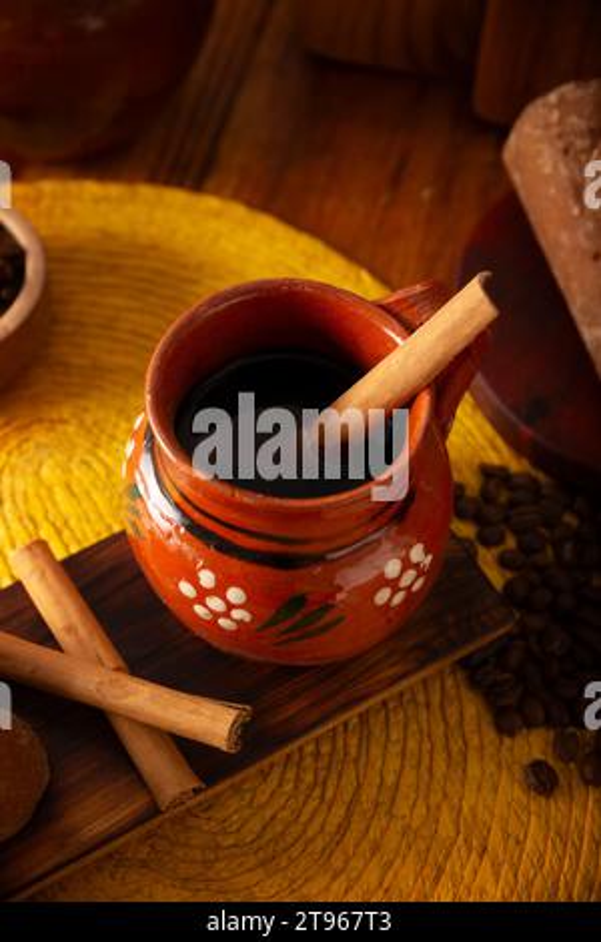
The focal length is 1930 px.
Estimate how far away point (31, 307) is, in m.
0.662
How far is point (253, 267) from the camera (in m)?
0.730
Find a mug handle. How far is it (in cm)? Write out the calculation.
Position in the image: (459, 365)
Edges: (411, 285), (449, 429)
Size in the image = sqrt((449 - 411)^2 + (429 - 285)^2) = 149 px
Physical size ≈ 4.3 cm
Distance = focal length * physical size / size in the image = 1930 * 4.3 / 149 = 55.7 cm
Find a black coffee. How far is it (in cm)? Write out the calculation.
Position in the image: (271, 393)
Edges: (181, 405), (389, 447)
Size in the image = sqrt((389 - 181)^2 + (447 - 405)^2) = 212 px
Physical size ≈ 6.3 cm
Distance = focal length * physical size / size in the image = 1930 * 6.3 / 212 = 57.4 cm
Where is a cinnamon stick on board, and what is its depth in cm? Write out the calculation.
Position in the image: (103, 652)
Edges: (27, 546), (183, 800)
Size in the image = sqrt((183 - 27)^2 + (800 - 546)^2) = 298 px
Physical size ≈ 9.0 cm
Distance = focal length * physical size / size in the image = 1930 * 9.0 / 298 = 58.3 cm
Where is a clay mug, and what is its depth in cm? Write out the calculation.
Position in the image: (281, 540)
Edges: (273, 660), (309, 283)
Size in the image = sqrt((309 - 273)^2 + (660 - 283)^2) = 379 px
Physical size ≈ 10.7 cm
Distance = focal length * physical size / size in the image = 1930 * 10.7 / 379 = 54.5 cm
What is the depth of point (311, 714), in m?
0.577
